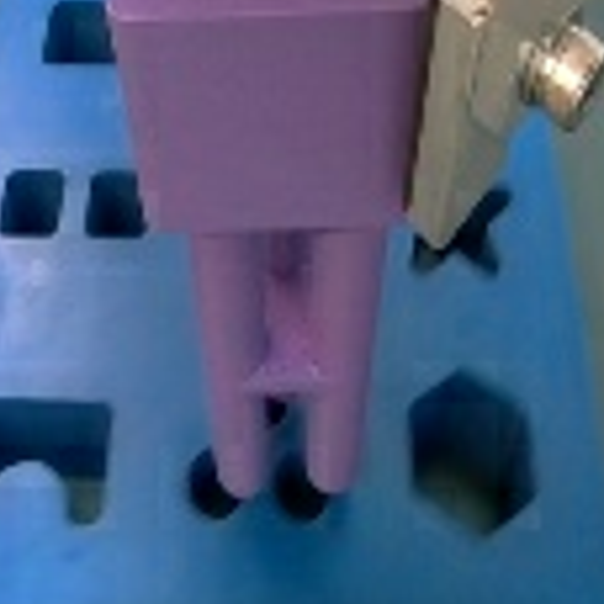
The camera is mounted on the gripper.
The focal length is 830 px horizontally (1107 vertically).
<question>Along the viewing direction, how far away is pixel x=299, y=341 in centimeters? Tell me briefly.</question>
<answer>Along the camera's viewing axis, pixel x=299, y=341 is 19.8 centimeters out.</answer>
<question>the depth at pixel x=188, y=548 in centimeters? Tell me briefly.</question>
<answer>The camera is separated from pixel x=188, y=548 by 24.9 centimeters.</answer>
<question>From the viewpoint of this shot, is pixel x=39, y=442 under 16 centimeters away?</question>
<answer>No</answer>
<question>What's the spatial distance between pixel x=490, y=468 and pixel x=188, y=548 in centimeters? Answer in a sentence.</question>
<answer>Measured point to point, pixel x=490, y=468 and pixel x=188, y=548 are 11.5 centimeters apart.</answer>
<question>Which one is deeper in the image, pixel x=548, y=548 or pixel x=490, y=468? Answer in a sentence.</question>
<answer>In terms of distance to the camera, between pixel x=490, y=468 and pixel x=548, y=548 the larger belongs to pixel x=490, y=468.</answer>
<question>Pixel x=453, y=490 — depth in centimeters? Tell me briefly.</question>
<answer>The distance between the lens and pixel x=453, y=490 is 30.4 centimeters.</answer>
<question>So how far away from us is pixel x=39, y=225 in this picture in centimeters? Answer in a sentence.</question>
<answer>Seen from the camera, pixel x=39, y=225 lies at a depth of 32.1 centimeters.</answer>
